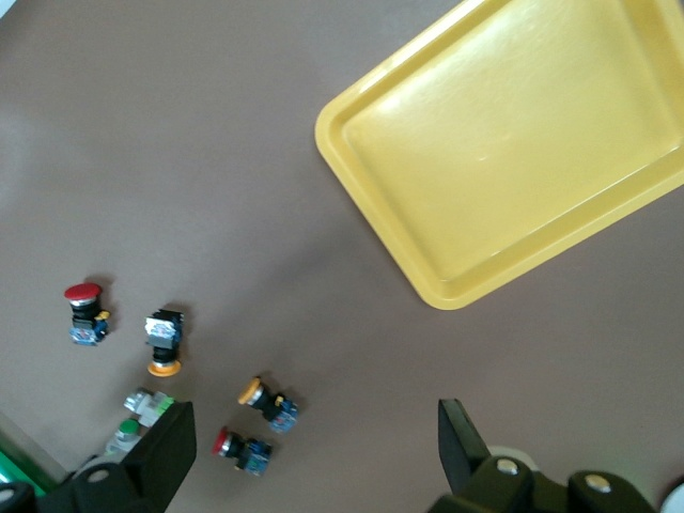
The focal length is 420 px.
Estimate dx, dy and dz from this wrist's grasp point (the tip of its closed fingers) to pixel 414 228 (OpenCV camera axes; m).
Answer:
(0.090, -0.094, 0.306)

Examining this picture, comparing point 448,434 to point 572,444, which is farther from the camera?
point 572,444

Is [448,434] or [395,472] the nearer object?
[448,434]

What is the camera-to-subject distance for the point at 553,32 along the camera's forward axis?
0.394 m

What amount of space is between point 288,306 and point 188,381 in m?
0.190

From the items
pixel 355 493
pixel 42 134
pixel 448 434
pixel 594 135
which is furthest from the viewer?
pixel 355 493

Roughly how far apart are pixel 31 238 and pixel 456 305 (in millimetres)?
533

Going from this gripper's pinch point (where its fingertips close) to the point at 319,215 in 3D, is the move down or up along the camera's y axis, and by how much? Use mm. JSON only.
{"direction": "up", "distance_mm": 109}

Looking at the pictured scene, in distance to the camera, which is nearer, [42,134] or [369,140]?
[369,140]

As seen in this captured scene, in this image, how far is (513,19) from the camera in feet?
1.289

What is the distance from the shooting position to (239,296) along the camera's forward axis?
0.520m

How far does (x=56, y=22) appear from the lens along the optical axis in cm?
43.4

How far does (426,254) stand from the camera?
478 millimetres

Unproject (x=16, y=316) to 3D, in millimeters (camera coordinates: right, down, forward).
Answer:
(-450, 80, 562)

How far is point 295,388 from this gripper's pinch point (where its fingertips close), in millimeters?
415

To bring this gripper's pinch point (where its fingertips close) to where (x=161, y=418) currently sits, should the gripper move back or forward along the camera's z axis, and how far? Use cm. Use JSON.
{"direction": "back", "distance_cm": 2.9}

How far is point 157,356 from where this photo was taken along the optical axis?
1.734 feet

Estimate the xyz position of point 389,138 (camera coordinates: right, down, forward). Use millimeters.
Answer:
(48, -128, 440)

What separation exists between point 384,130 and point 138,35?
27.7 cm

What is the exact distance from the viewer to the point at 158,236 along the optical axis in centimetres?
50.4

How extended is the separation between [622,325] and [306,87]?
0.452 metres

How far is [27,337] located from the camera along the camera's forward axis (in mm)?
572

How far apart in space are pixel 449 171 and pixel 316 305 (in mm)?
222

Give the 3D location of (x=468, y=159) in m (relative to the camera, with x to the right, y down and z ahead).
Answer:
(0.132, -0.105, 0.440)

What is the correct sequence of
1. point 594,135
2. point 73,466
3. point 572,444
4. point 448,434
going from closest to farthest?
point 448,434, point 594,135, point 572,444, point 73,466

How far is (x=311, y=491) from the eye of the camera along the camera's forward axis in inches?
24.20

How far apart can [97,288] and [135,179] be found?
0.154 metres
